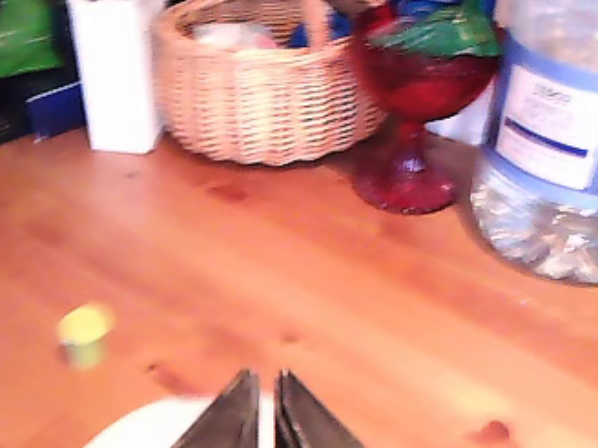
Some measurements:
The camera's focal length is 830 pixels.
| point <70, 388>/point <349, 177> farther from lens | point <349, 177> |
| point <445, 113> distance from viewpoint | 67.0 cm |
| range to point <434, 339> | 59.1 cm |
